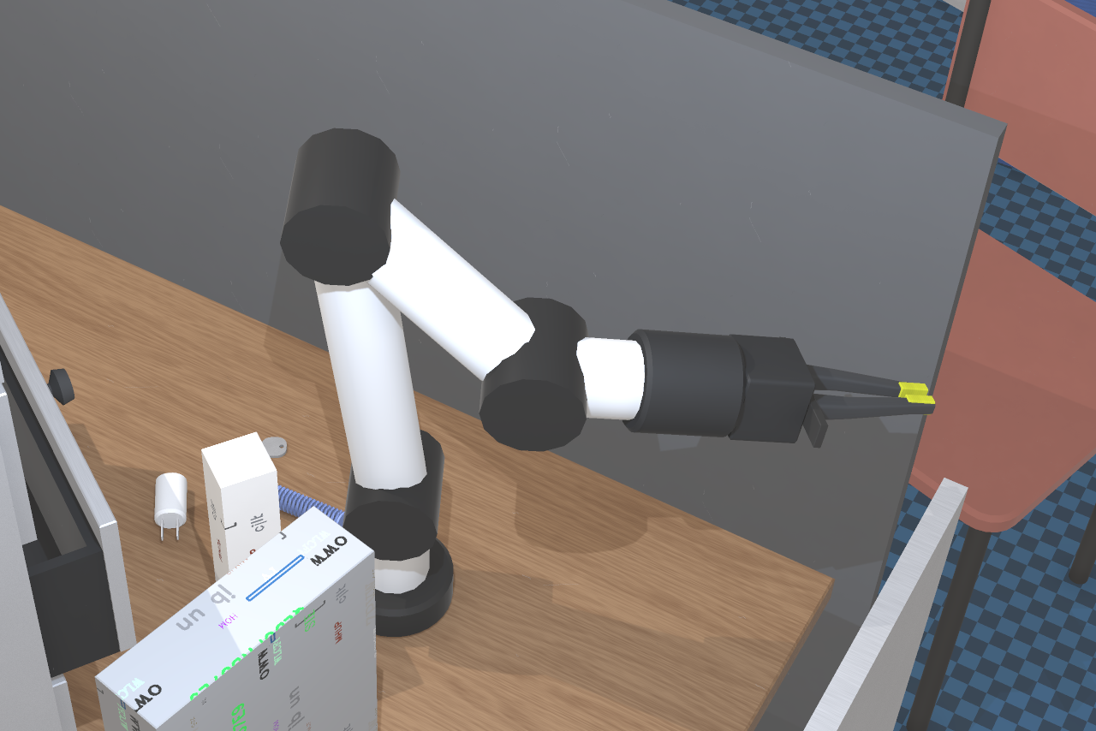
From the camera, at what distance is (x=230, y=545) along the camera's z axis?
59.47 inches

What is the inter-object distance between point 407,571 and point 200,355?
35.7 centimetres

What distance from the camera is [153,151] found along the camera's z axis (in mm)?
1997

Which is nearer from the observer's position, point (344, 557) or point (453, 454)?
point (344, 557)

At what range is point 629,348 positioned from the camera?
138.0 centimetres

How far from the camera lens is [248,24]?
181.0 cm

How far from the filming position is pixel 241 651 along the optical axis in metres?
1.266

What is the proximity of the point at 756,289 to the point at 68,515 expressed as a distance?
0.630m

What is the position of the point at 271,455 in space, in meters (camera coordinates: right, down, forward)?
(-0.240, 0.078, 1.740)

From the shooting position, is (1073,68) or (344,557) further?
(1073,68)

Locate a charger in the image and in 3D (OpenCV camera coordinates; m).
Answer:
(170, 502), at (-0.314, 0.114, 1.670)

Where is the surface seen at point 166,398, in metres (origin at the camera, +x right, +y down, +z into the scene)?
(-0.339, 0.029, 1.784)

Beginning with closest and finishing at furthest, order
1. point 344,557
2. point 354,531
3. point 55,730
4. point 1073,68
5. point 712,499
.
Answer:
1. point 344,557
2. point 55,730
3. point 354,531
4. point 712,499
5. point 1073,68

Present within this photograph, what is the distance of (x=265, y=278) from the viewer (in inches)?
80.21

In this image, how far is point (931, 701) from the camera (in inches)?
103.82

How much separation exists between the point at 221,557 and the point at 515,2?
0.506m

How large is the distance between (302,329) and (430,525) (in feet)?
1.917

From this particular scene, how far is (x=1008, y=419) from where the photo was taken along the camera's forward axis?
2.475 metres
